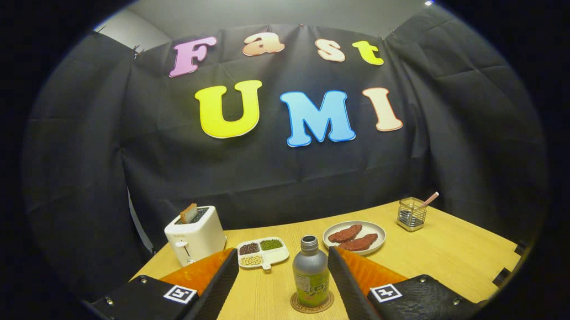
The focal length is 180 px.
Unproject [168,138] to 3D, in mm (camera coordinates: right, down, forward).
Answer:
(-510, -126, 680)

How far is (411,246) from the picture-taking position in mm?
364

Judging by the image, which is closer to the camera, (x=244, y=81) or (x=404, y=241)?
(x=404, y=241)

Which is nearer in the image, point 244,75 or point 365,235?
point 365,235

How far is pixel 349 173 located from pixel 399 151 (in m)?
0.348

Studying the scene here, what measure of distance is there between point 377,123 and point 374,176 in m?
0.311

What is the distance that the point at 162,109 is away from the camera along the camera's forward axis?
0.678 metres

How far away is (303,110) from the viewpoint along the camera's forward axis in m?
0.792

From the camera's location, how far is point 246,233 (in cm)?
62.0

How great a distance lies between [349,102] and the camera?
816 millimetres

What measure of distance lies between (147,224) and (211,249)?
1.831 ft

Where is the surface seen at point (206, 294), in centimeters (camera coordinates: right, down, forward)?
(-4.1, 7.7, 6.0)

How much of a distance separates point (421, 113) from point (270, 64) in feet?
2.952

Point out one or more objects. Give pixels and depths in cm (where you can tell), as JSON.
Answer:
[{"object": "straw", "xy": [431, 199], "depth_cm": 42.0}, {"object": "grey bottle", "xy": [310, 272], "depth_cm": 20.3}, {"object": "round cork coaster", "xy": [312, 309], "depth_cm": 21.4}, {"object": "wooden table", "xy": [456, 255]}, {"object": "white toaster", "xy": [195, 235], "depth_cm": 35.1}]

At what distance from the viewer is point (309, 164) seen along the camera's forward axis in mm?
778

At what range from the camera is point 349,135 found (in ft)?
2.685

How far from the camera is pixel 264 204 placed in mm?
735

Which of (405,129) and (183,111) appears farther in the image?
(405,129)
